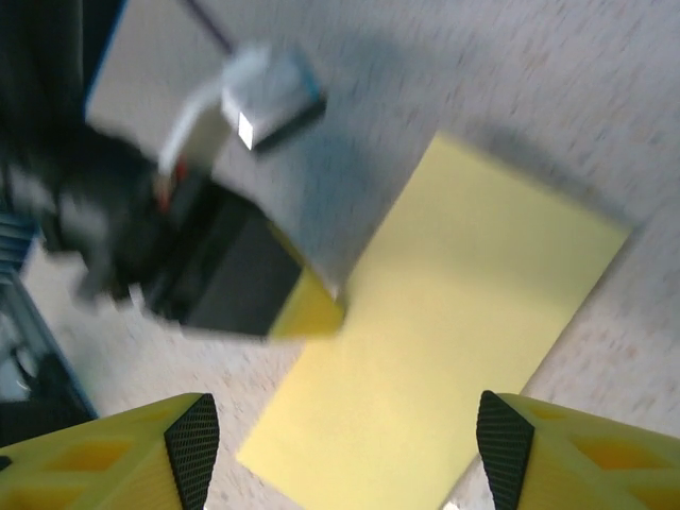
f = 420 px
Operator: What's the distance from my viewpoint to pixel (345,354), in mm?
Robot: Pixel (345,354) sits about 207 mm away.
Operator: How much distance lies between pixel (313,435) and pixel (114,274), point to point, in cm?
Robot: Straight line: 12.3 cm.
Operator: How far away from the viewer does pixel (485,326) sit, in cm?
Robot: The depth is 19.1 cm.
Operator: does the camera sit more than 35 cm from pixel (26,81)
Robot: No.
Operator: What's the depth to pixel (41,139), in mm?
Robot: The depth is 174 mm.
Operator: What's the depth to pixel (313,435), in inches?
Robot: Pixel (313,435) sits about 8.3 in away.
